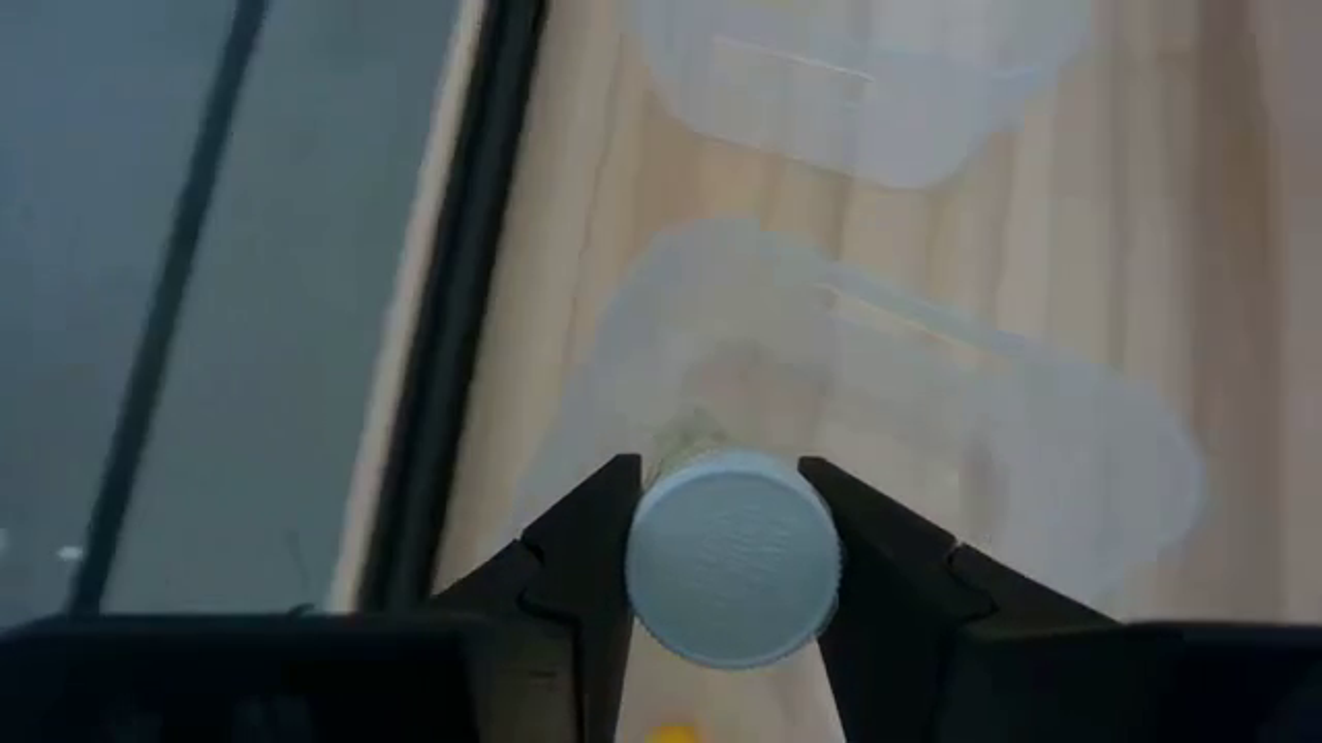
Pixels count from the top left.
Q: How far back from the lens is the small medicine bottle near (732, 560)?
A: 8.0 cm
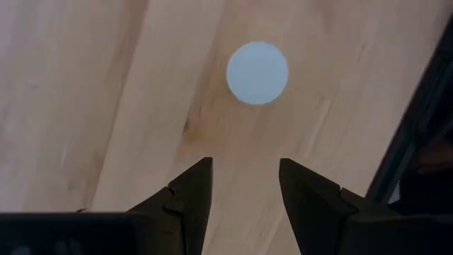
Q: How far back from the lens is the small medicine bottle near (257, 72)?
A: 9.7 cm
